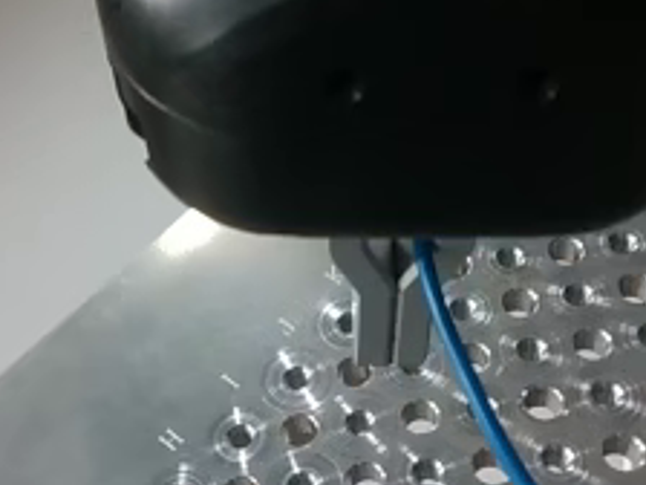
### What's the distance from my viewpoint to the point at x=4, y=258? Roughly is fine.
255mm

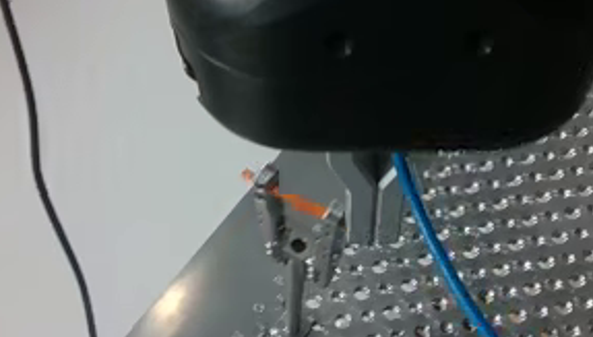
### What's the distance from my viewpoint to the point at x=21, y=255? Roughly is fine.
369mm

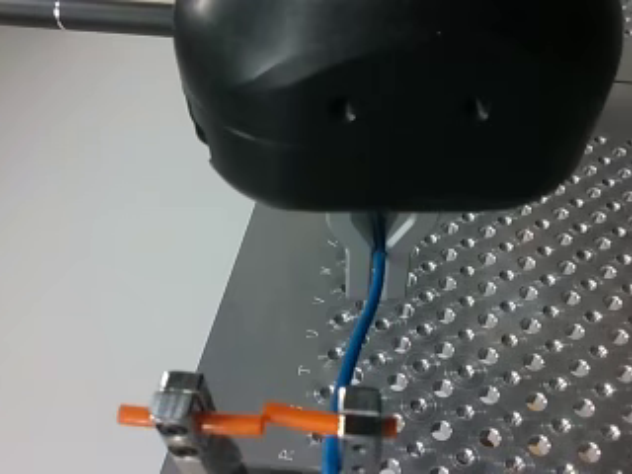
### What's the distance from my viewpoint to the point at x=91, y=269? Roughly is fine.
331mm

